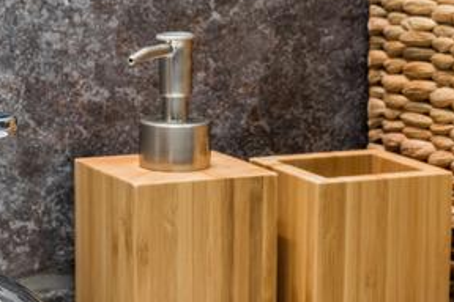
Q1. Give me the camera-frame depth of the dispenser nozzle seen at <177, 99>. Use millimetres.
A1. 1057 millimetres

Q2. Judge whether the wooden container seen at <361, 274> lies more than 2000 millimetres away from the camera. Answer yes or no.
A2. no

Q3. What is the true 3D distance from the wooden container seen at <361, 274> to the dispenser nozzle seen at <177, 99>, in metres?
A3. 0.11 metres

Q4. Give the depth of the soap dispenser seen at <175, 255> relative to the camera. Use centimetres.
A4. 104 centimetres

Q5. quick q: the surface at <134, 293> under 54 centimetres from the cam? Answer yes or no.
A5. no

